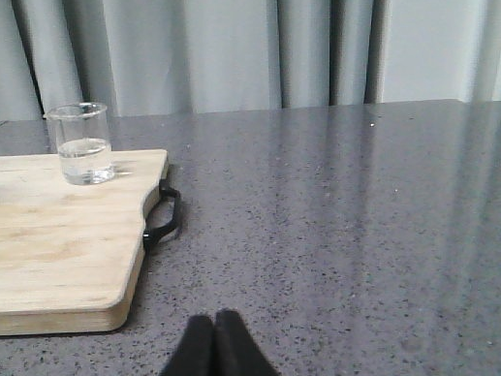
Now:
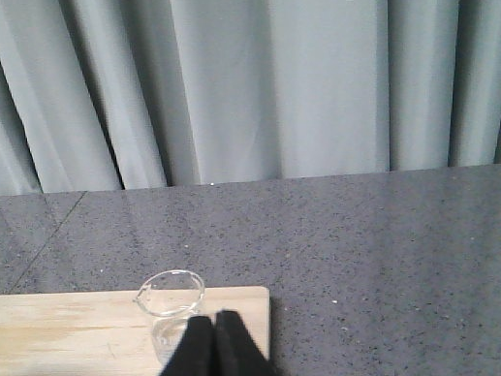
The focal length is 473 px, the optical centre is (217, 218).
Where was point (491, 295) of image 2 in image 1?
[343, 157]
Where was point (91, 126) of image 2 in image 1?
[17, 56]
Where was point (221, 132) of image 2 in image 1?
[137, 66]
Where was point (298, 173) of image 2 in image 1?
[206, 110]
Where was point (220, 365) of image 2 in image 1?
on the gripper
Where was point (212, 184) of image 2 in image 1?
[128, 116]
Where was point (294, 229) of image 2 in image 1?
[196, 135]
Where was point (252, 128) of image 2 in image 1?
[165, 65]
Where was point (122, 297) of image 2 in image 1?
[36, 157]
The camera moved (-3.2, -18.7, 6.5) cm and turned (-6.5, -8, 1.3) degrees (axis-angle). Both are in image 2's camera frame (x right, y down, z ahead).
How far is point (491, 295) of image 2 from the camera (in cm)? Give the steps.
Same point in image 1: (343, 157)
Lens distortion: small
Without the rotation = (343, 157) rotated by (6.5, 8, -1.3) degrees = (419, 93)
Disparity in y = 93 − 295 = -202 px
Pixels from centre = 93 − 218 = -125 px
Depth = (focal length × move down − pixels from centre × move ahead) / disparity = (473 × (-18.7) − (-125) × 6.5) / (-202) = (-8845.1 − (-812.5)) / (-202) = -8032.6 / (-202) = 39.8 cm
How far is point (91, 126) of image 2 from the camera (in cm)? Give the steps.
Same point in image 1: (17, 56)
Lens distortion: small
Without the rotation = (17, 56) rotated by (6.5, 8, -1.3) degrees = (80, 7)
Disparity in y = 7 − 126 = -119 px
Pixels from centre = 7 − 218 = -211 px
Depth = (focal length × move down − pixels from centre × move ahead) / disparity = (473 × (-18.7) − (-211) × 6.5) / (-119) = (-8845.1 − (-1371.5)) / (-119) = -7473.6 / (-119) = 62.8 cm
